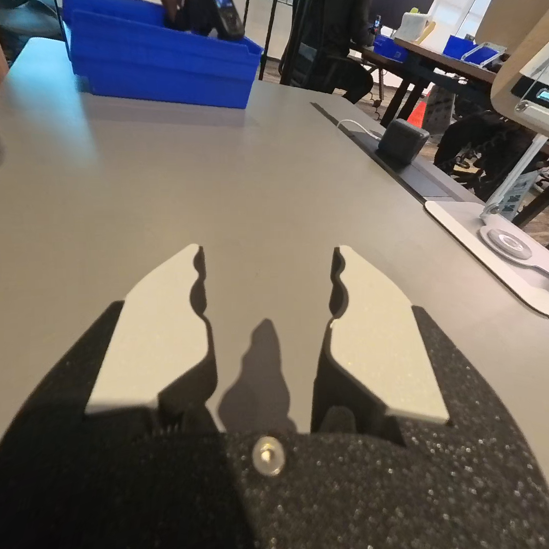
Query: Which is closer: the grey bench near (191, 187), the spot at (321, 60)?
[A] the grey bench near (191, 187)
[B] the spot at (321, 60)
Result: A
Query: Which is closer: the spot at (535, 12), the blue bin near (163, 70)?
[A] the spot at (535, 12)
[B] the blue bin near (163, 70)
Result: B
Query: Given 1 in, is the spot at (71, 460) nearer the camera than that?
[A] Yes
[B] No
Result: B
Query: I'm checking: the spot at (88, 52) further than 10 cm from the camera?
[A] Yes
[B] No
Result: A
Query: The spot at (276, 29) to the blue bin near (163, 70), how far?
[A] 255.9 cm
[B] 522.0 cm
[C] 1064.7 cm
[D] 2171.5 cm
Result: B
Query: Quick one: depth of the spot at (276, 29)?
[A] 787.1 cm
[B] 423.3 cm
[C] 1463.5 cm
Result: B
